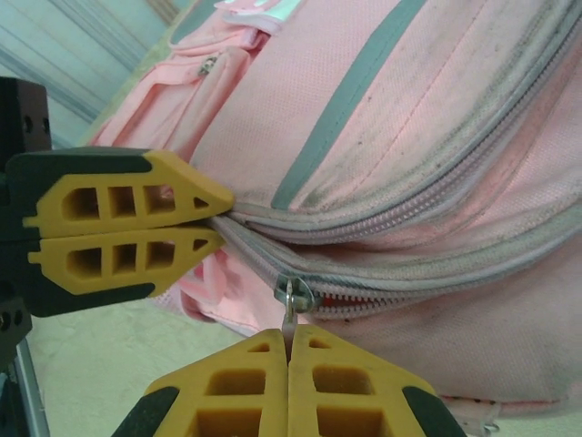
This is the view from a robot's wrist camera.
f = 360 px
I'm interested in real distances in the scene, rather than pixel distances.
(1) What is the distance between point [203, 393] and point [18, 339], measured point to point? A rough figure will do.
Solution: Approximately 107 millimetres.
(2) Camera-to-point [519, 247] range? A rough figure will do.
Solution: Approximately 101 millimetres.
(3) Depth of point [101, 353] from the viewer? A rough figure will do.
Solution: Approximately 338 millimetres.
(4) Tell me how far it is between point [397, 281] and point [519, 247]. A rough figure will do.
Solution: Approximately 36 millimetres.
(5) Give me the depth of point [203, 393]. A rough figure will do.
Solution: Approximately 62 millimetres.
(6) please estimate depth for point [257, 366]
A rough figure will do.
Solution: Approximately 72 millimetres.
